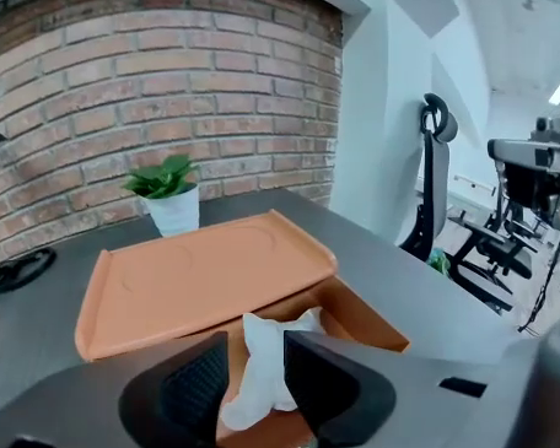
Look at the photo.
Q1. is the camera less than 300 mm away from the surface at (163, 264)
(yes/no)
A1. Yes.

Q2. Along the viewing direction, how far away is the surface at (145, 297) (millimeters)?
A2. 133

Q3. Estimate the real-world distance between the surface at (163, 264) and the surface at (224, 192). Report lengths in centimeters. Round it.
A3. 42

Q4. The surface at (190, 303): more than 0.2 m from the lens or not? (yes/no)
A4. No.

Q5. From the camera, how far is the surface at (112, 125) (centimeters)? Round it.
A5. 32

